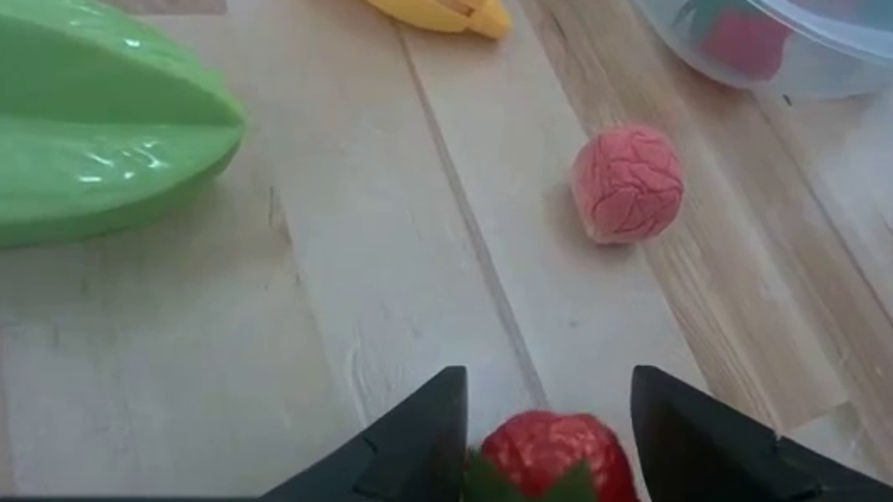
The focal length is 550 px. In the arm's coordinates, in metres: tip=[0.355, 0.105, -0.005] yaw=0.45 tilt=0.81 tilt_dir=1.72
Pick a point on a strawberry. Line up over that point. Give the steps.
Strawberry: pixel (558, 464)
Going straight down, the gripper lands at: (526, 402)
Offset right in the image ≈ -0.002 m
Offset up in the image ≈ -0.016 m
Image right, in the arm's axes = (cos(yaw), sin(yaw)) = (cos(0.45), sin(0.45)) = (0.900, 0.435)
Image up, in the arm's axes = (-sin(yaw), cos(yaw)) = (-0.435, 0.900)
Move = offset right × image right + offset up × image up = -0.002 × (0.900, 0.435) + (-0.016) × (-0.435, 0.900) = (0.005, -0.015) m
Target = tip + move = (0.355, 0.105) + (0.005, -0.015) = (0.360, 0.090) m
Distance to move = √(0.005² + (-0.015)²) = 0.016 m
Lined up to begin with (within 0.02 m)? 0.016 < 0.02, so yes
